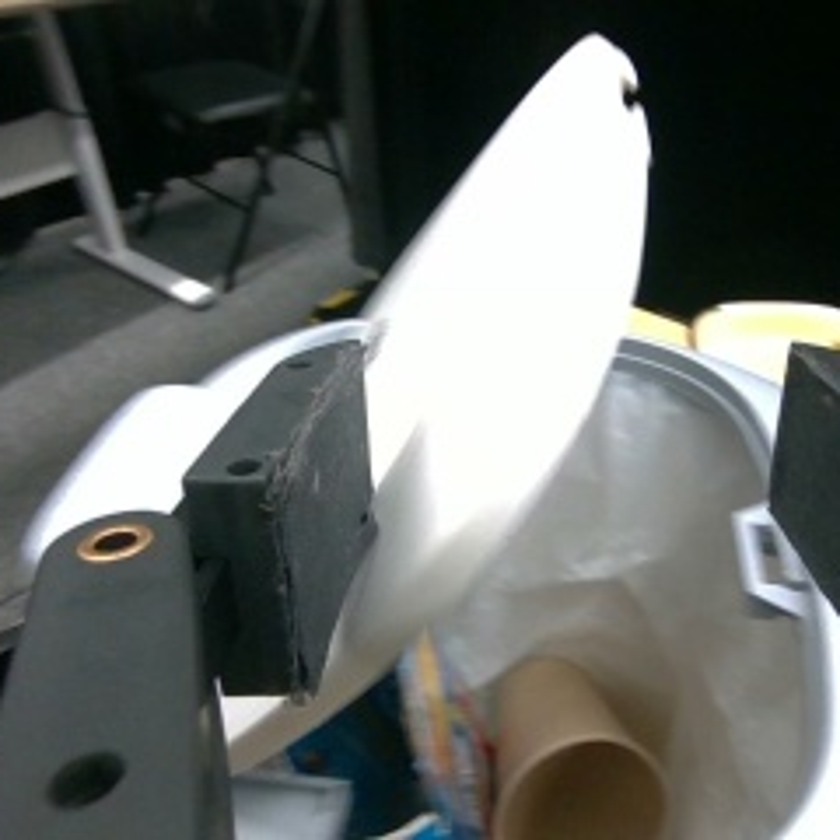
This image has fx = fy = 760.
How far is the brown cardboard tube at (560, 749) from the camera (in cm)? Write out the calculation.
Actual size ≈ 6.2 cm
Edges: (498, 749), (645, 749)
Size in the image = 645 − 498 = 147 px
Depth = focal length × actual size / size in the image = 760 × 6.2 / 147 = 32.1 cm
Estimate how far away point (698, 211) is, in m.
1.19
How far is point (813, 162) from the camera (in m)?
1.03
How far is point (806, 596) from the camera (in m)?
0.18
